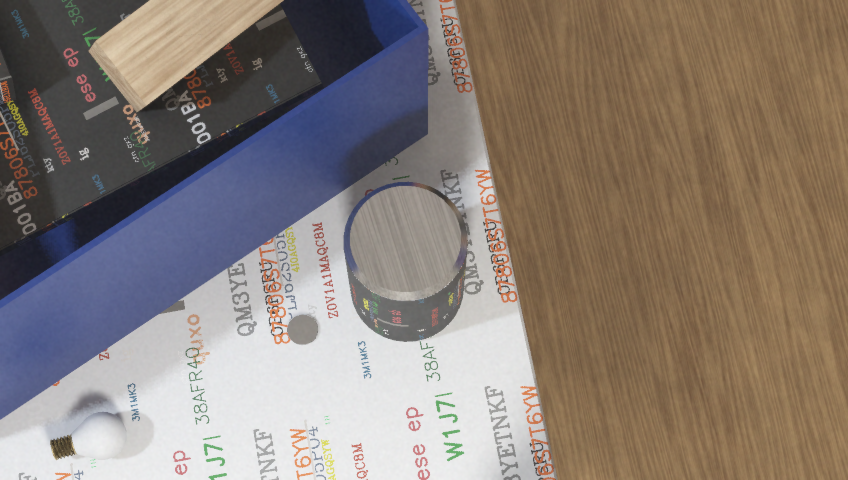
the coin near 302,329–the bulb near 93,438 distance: 150 mm
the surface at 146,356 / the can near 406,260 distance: 204 mm
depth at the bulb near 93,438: 1019 mm
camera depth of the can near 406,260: 970 mm
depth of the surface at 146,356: 1065 mm
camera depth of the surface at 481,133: 1111 mm
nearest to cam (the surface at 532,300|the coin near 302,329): The coin near 302,329
